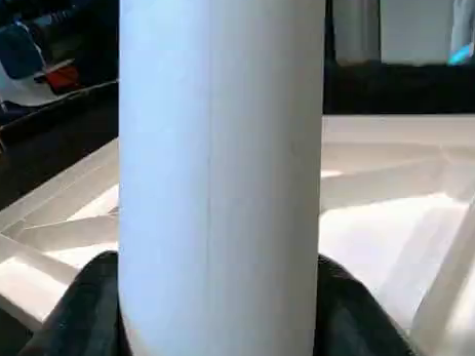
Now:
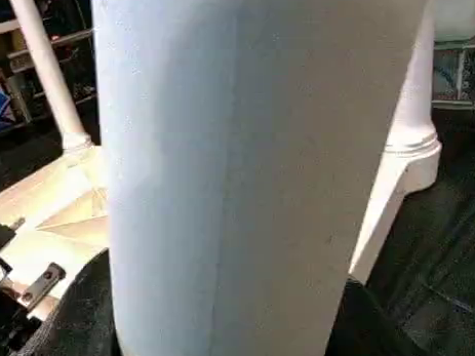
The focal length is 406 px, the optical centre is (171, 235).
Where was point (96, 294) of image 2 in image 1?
on the gripper
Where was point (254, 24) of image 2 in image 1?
out of view
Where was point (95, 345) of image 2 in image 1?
on the gripper
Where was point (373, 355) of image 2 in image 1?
on the gripper
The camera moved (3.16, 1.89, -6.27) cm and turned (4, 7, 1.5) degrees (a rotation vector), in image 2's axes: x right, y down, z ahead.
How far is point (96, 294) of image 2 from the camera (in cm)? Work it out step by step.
Same point in image 1: it moves with the camera, so can't triangulate
Estimated depth: about 7.8 cm
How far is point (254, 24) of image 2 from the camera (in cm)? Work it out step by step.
Same point in image 1: out of view, so can't triangulate
Estimated depth: about 4.0 cm
